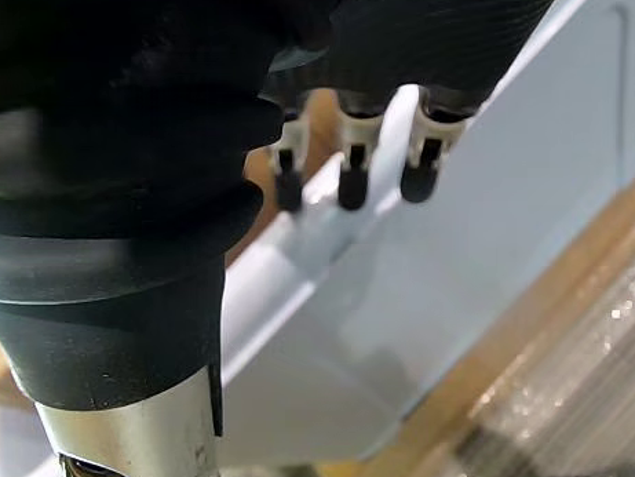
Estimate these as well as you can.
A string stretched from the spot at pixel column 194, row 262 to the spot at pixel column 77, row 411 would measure 3 centimetres.
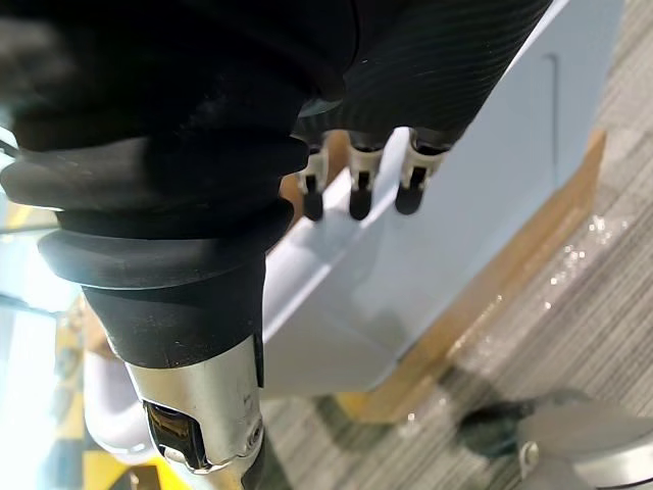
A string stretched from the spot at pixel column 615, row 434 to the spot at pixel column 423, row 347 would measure 25 centimetres.
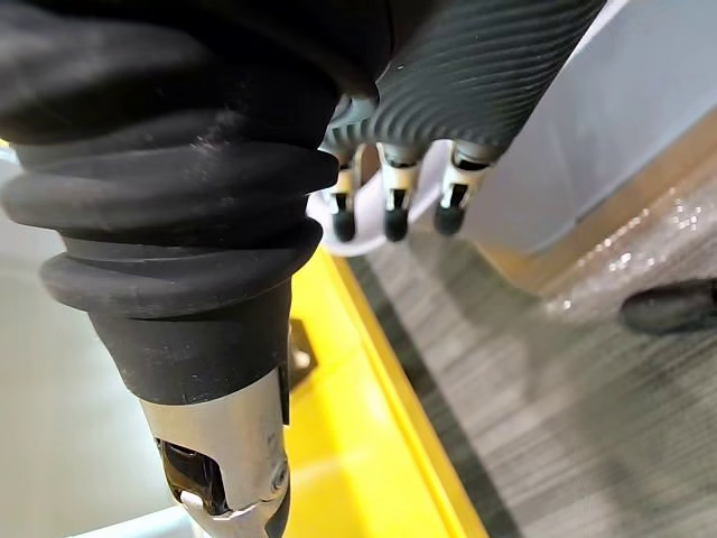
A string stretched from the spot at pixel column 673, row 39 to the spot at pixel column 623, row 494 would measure 55 centimetres.
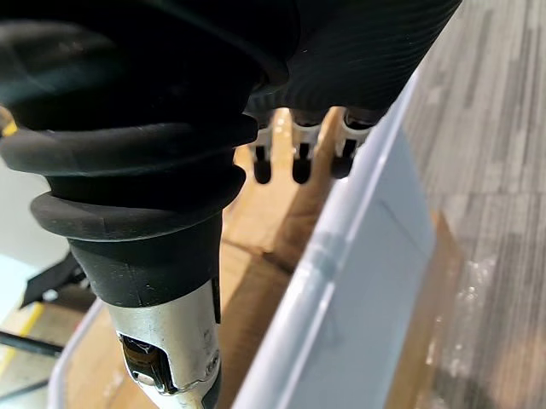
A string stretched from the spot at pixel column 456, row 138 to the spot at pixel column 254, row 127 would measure 83 centimetres.
